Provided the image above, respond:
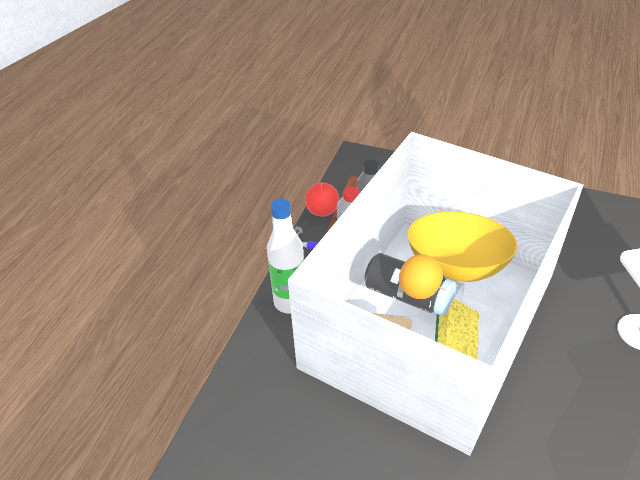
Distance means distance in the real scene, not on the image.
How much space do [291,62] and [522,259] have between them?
2345mm

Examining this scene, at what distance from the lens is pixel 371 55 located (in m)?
3.261

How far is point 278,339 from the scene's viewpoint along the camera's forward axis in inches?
42.28

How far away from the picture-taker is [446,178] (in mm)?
1130

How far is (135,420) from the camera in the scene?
1.823 meters

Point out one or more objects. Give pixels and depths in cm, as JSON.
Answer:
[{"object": "bowl", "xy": [463, 244], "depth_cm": 109.6}, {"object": "sponge", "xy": [459, 329], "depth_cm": 98.3}]

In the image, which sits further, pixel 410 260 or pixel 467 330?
pixel 467 330

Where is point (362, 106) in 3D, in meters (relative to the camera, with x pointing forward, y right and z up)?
(2.931, 0.198, 0.623)

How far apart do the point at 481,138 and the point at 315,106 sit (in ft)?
2.546

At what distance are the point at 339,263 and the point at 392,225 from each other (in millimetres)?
217

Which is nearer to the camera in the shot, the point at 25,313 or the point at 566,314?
the point at 566,314

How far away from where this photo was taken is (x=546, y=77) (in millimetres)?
3057

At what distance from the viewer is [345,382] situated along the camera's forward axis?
0.975 meters

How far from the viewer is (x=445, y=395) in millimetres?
850

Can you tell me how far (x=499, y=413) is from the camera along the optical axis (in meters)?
0.963

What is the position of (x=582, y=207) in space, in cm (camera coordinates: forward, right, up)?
(128.2, 53.5, 6.6)

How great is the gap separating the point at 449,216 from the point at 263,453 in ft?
1.651

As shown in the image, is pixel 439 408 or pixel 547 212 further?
pixel 547 212
